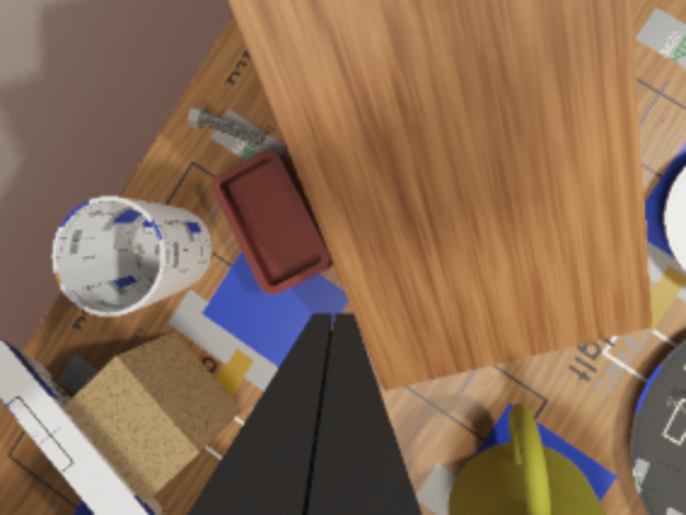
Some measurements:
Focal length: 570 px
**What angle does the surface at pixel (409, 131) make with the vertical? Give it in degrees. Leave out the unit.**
59

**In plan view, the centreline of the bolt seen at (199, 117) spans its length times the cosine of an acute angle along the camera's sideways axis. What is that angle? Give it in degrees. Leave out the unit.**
20

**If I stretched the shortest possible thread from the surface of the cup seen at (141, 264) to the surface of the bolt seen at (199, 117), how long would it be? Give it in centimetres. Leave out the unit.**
4.8

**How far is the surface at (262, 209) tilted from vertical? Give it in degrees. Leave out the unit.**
90

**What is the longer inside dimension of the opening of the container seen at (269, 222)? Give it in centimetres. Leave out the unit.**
6.7

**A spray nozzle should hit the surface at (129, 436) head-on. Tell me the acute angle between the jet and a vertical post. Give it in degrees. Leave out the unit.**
0

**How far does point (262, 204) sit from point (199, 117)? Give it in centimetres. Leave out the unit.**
6.2

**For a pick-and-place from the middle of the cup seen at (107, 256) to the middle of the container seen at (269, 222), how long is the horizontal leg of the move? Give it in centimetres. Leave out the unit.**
6.9

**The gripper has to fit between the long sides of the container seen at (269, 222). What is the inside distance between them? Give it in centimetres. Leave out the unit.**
3.4

